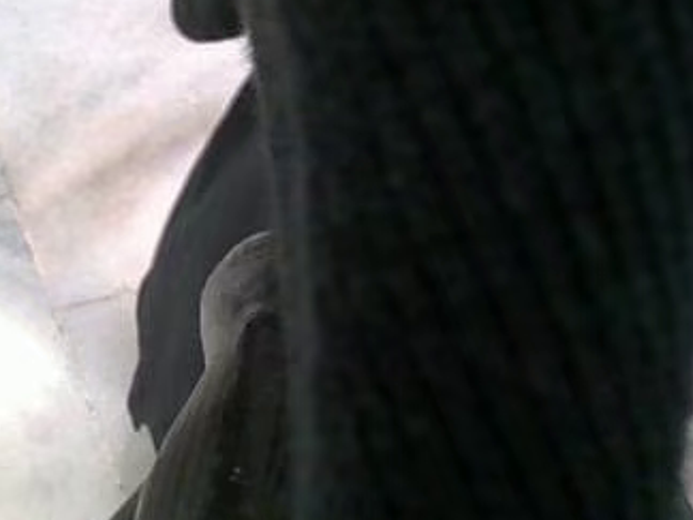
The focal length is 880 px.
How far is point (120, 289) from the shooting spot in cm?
79.4

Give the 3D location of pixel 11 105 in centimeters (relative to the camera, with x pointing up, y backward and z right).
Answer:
(15.4, -85.0, -33.6)

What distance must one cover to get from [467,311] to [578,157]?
0.012m

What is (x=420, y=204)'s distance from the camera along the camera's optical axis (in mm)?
58

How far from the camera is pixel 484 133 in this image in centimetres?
5.6

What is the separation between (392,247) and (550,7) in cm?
1.8

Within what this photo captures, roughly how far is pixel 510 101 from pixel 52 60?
2.984ft

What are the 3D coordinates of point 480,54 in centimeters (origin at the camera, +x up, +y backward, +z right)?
(1.3, -5.4, 0.8)

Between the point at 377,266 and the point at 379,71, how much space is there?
0.044ft

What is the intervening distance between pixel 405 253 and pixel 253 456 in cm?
2.1

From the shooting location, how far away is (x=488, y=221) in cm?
5.7

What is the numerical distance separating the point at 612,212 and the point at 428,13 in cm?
1.8

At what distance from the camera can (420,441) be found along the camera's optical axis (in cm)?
6.2

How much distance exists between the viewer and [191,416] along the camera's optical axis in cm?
7.6

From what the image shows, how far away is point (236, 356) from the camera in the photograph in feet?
0.259

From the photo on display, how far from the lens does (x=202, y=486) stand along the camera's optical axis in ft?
0.219

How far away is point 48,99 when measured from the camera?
86.3cm

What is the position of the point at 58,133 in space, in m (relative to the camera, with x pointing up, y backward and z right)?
(0.125, -0.849, -0.286)
